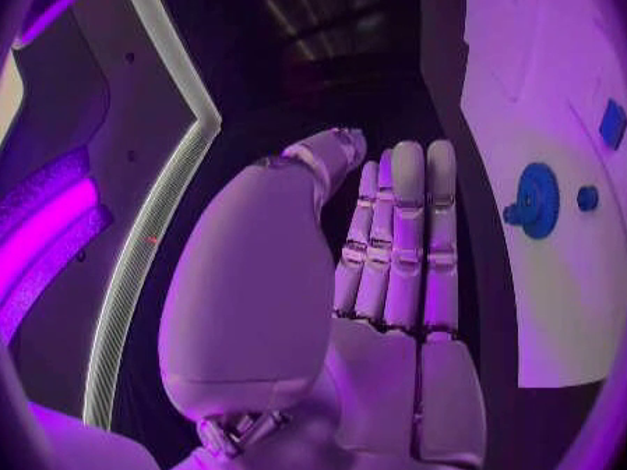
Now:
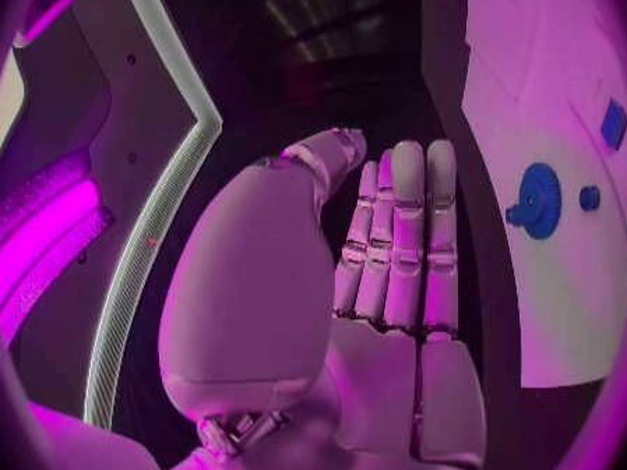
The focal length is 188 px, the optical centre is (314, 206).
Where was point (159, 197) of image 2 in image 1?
[159, 196]
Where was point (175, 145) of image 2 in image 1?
[174, 144]
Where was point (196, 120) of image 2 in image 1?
[195, 119]
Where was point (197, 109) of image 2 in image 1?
[197, 108]
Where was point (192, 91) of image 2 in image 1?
[191, 90]
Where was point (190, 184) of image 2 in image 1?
[189, 183]
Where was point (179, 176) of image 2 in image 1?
[178, 175]
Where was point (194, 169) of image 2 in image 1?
[194, 168]
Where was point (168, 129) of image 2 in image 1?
[167, 127]
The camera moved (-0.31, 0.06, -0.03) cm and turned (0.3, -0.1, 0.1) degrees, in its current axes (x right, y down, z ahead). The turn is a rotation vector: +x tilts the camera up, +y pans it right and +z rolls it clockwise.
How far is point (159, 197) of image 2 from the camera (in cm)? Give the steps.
Match in image 1: (159, 196)
Lens distortion: too large to triangulate
Depth by eye: about 110.9 cm
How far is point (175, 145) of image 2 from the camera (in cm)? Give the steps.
Match in image 1: (174, 144)
Lens distortion: too large to triangulate
Depth by eye: about 120.4 cm
